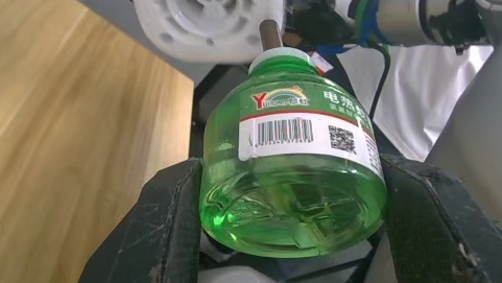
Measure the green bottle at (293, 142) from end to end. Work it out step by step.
Actual span ≈ 5.7 cm
Edges: (293, 48), (293, 256)
Span in the image = 256 − 48 = 208 px
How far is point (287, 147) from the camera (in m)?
0.08
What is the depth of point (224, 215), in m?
0.10
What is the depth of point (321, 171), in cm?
8.1
